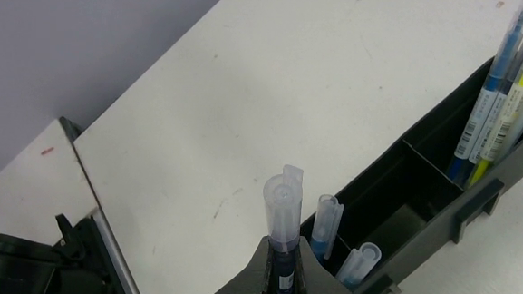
- end effector lateral offset to the black organiser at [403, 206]: right 3.7 inches
- the black organiser camera distance: 11.4 inches
- fingertips → the pen at [329, 212]: 2.2 inches
